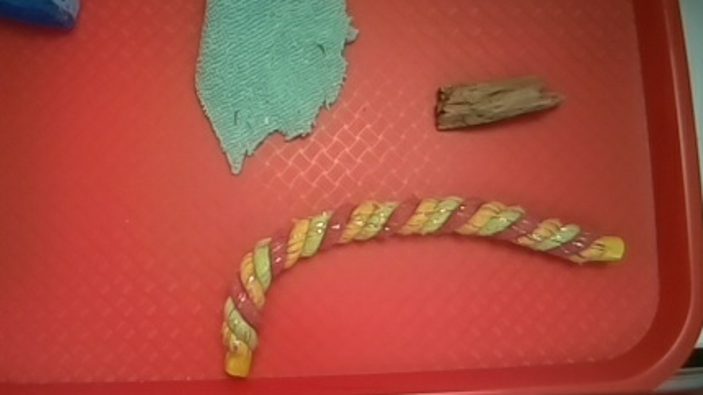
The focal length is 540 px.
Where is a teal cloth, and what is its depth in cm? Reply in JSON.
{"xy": [271, 51], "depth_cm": 26.9}
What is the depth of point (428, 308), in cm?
26.9
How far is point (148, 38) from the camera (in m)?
0.271
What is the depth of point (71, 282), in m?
0.264
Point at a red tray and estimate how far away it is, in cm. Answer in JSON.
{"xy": [300, 387], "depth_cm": 25.9}
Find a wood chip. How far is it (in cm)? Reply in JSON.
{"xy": [497, 105], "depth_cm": 26.8}
